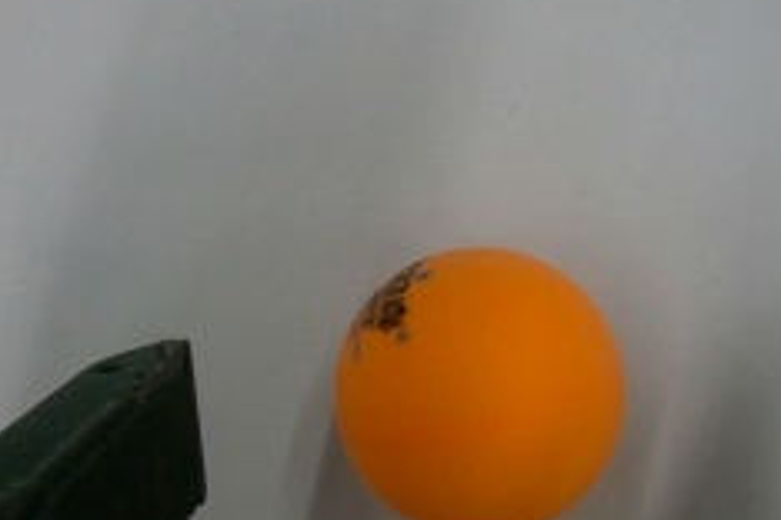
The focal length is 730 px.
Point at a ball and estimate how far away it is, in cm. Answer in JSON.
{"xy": [478, 391], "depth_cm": 8.8}
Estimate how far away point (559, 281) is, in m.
0.098
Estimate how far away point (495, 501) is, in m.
0.093
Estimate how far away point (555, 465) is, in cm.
9.3
